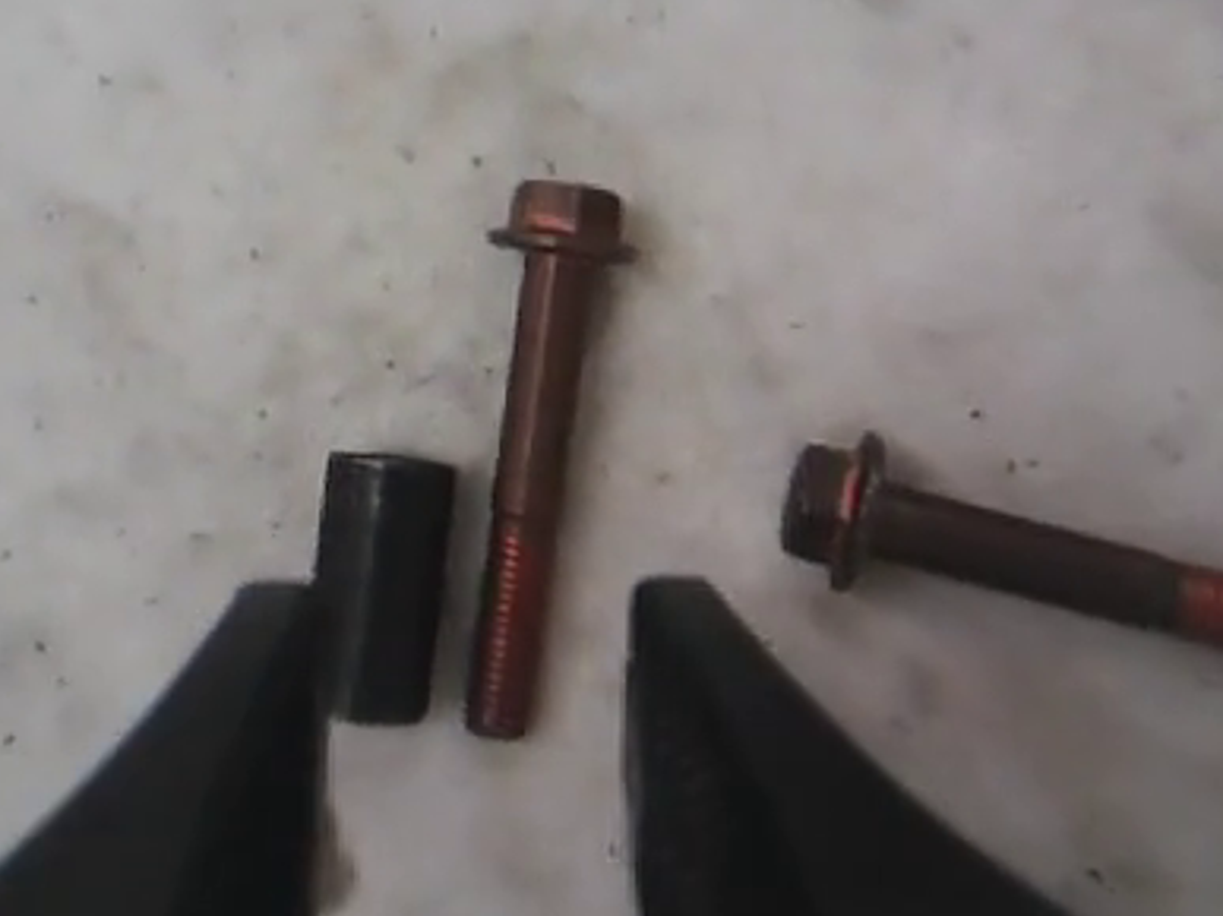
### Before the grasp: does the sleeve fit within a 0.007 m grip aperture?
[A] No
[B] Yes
A

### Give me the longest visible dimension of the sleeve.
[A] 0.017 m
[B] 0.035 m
B

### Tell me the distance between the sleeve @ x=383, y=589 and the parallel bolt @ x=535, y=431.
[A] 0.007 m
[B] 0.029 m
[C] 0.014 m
B

